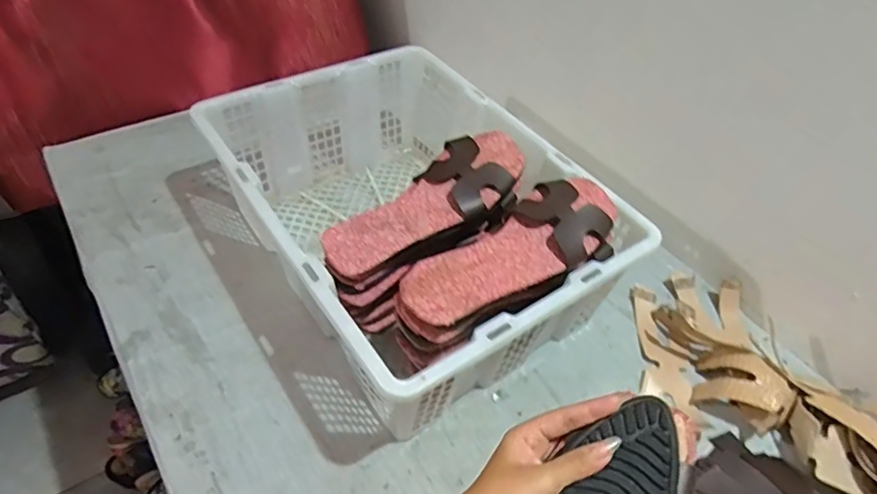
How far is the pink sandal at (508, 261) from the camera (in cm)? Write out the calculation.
Opposite edges: (416, 318), (606, 193)
Actual span ≈ 21.7 cm
Span in pixels = √((606 − 416)² + (318 − 193)²) = 227 px
Focal length ≈ 570 px
Distance = focal length × actual span ÷ span in pixels = 570 × 21.7 ÷ 227 = 54.5 cm
